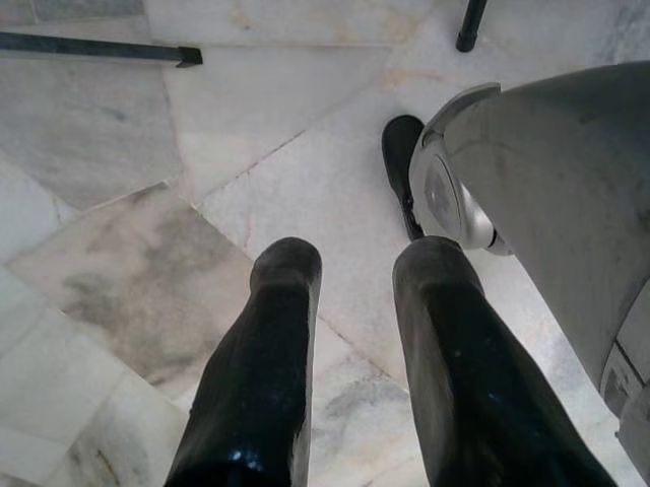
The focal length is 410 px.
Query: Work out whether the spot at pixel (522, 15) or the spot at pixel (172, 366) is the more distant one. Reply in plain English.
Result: The more distant is the spot at pixel (172, 366).
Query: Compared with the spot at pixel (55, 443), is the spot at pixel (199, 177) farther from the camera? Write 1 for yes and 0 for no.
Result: 0
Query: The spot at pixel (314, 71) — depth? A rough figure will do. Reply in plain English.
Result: Approximately 54 cm.
